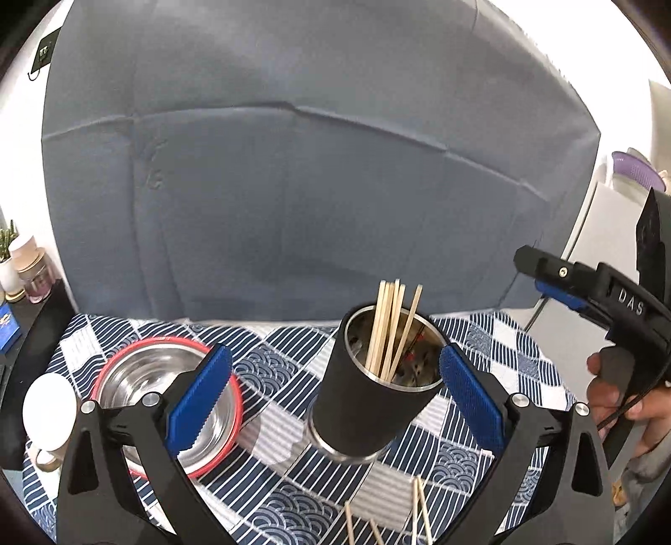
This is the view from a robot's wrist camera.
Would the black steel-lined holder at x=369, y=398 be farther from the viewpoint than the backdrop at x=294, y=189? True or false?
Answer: false
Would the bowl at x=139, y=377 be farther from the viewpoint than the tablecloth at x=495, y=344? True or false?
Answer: false
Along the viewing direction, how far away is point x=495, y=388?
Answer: 71 mm
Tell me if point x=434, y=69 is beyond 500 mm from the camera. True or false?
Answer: false
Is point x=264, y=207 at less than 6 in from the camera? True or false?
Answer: false
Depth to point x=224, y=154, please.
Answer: 248 mm
